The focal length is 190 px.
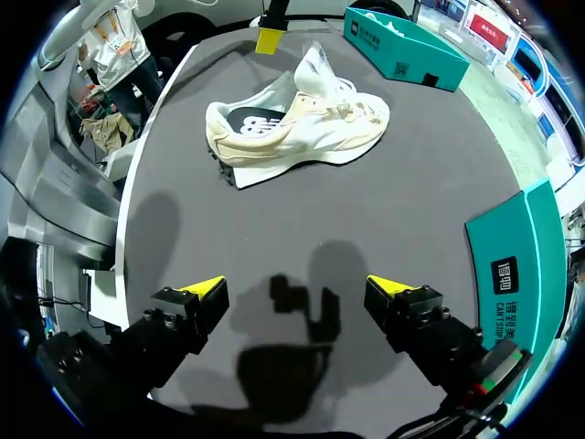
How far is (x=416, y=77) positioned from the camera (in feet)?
1.18

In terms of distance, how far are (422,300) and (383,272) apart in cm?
18.4

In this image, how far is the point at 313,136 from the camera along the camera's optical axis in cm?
22.3

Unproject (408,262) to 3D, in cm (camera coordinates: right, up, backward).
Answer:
(15.5, -7.2, -23.0)

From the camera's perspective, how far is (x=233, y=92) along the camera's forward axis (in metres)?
0.37

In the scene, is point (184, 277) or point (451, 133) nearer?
point (184, 277)

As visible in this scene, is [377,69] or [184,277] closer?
[184,277]

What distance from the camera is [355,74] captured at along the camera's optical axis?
38.6cm

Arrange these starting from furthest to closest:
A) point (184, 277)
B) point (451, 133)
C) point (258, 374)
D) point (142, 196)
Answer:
1. point (451, 133)
2. point (142, 196)
3. point (184, 277)
4. point (258, 374)

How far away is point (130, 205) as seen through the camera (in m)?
0.28

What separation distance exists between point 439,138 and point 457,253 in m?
0.24

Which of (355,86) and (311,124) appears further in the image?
(355,86)

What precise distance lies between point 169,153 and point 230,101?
0.564 ft

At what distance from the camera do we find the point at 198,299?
0.07 metres

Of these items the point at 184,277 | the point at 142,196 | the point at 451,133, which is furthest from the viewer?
the point at 451,133

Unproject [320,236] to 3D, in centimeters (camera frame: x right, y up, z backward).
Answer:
(3.1, -3.4, -24.9)

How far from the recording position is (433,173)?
27.8cm

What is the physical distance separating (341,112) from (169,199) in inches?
11.71

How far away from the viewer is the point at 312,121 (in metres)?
0.21

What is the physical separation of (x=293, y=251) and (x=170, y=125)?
39.6cm

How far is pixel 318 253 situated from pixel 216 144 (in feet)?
0.62

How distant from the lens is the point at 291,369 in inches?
7.36

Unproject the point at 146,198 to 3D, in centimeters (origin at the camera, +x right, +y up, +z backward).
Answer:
(-28.0, 2.1, -28.3)
